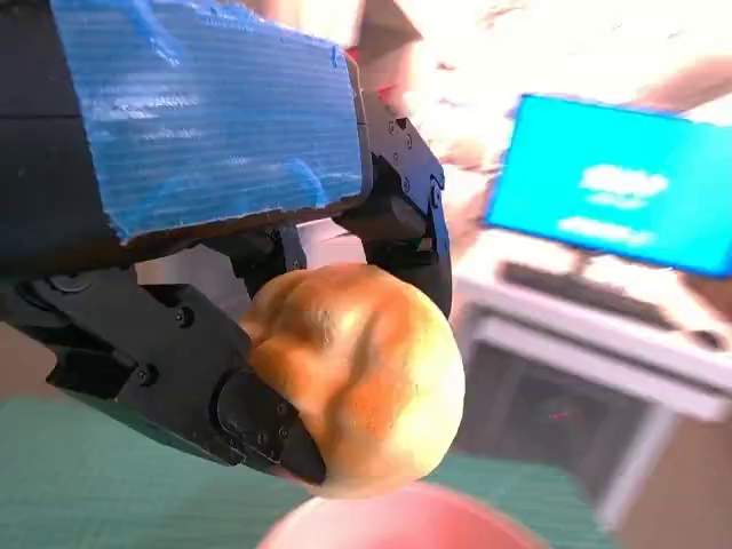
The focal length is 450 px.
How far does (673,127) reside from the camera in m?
0.98

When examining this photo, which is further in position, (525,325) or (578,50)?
(578,50)

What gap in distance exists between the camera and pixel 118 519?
1.063ft

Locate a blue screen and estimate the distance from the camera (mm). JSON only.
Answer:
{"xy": [625, 183], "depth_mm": 1040}

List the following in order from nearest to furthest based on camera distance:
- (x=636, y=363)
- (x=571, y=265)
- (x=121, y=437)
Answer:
1. (x=121, y=437)
2. (x=636, y=363)
3. (x=571, y=265)

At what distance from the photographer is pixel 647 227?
1.04 meters

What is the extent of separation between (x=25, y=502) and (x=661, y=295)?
1.48 m

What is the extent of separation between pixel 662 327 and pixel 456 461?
780 millimetres

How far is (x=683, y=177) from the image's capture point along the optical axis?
995 mm

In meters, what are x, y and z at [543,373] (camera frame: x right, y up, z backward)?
(0.476, -0.255, -1.188)

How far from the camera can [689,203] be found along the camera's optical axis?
1002mm

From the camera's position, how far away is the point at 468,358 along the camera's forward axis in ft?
3.86

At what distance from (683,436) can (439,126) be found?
2.82 meters

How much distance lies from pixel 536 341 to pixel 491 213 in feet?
1.17

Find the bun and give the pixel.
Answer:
[360, 383]

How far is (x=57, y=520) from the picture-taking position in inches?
12.30

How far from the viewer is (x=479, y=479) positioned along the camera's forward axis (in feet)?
1.55

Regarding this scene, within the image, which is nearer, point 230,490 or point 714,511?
point 230,490

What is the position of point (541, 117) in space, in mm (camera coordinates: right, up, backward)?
(427, 387, -1076)
